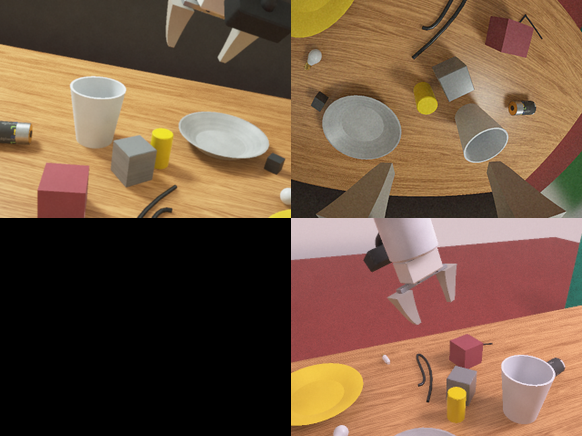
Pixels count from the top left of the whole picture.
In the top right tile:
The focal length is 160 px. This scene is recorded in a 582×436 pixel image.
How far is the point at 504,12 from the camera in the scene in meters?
0.222

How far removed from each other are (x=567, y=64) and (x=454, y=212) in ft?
2.138

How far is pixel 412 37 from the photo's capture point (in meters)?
0.223

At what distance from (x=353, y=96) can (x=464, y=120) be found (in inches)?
7.42

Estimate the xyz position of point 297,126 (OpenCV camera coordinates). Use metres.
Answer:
(-0.291, 0.030, 0.250)

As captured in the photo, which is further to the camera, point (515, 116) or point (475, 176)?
point (475, 176)

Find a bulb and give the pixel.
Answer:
(313, 58)

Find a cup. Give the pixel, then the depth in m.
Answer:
(475, 125), 0.249 m

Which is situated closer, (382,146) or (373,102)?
(373,102)

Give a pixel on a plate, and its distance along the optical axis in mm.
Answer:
[361,127], 285 mm

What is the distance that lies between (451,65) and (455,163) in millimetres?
282

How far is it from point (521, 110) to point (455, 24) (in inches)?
8.67

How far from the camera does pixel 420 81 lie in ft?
0.874

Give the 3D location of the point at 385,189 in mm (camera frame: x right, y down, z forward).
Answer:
(-29, 44, 78)

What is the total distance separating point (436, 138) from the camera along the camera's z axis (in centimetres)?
34.6

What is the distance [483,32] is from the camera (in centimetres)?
23.8

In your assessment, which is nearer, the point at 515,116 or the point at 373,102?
the point at 373,102

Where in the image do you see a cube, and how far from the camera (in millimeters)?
(319, 101), 218 millimeters

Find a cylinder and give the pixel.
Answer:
(424, 98)

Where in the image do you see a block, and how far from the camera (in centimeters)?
(453, 78), 21.9 centimeters

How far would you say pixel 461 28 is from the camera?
229mm

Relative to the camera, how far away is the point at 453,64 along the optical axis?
0.229 meters

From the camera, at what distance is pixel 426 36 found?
0.743 ft
